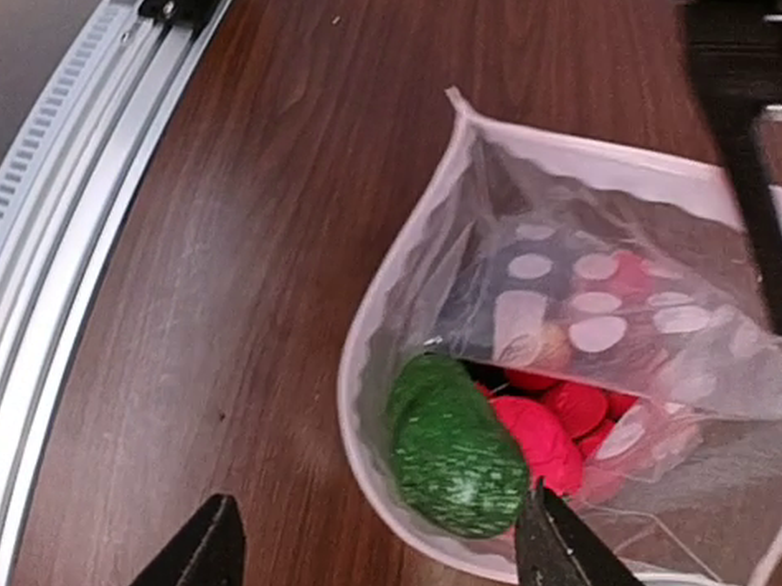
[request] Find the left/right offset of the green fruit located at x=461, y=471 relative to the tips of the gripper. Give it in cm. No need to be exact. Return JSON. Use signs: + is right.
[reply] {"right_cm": 2}
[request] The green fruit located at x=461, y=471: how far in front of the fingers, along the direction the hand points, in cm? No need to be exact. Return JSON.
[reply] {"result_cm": 3}
